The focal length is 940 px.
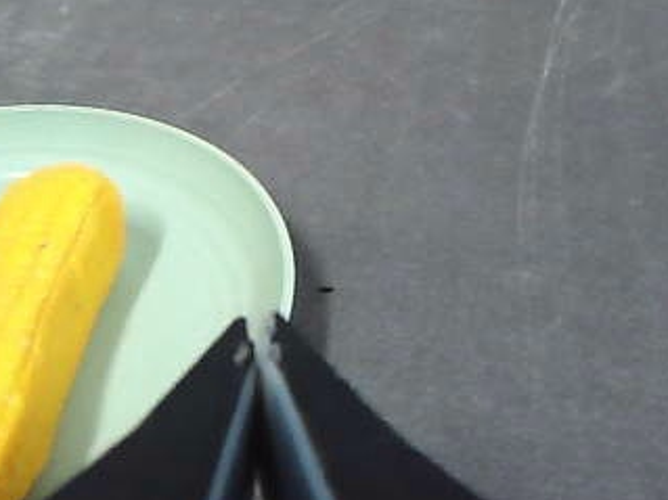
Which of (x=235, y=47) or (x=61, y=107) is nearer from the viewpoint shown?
(x=61, y=107)

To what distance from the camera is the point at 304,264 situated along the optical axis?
0.326m

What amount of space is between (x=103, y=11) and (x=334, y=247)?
22.2 centimetres

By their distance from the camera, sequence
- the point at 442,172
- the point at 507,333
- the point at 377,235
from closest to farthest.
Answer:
the point at 507,333 → the point at 377,235 → the point at 442,172

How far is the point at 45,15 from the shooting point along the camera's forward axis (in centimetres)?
46.9

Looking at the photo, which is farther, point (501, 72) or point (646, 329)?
point (501, 72)

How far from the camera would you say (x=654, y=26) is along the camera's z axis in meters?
0.464

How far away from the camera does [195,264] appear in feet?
1.035

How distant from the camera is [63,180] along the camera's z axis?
11.50 inches

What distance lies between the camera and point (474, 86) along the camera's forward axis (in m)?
0.418

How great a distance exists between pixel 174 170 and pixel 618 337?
0.519ft

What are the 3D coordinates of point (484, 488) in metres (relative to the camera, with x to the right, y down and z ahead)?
(0.039, 0.062, 0.260)

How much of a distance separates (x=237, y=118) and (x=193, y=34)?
0.083m

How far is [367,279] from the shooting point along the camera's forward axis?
321 millimetres

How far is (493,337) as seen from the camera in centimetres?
30.1

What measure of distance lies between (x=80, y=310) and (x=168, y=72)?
183mm

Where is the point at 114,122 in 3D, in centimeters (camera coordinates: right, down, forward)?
(-8.3, -4.8, 34.7)

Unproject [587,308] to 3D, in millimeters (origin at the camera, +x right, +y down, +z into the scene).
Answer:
(80, 18, 312)

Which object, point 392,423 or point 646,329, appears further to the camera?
point 646,329

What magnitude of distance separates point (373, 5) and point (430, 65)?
69 millimetres

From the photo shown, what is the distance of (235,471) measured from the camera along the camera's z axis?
10.5 cm

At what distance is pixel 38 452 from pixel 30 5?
31.1cm

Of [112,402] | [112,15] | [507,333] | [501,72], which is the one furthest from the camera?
[112,15]
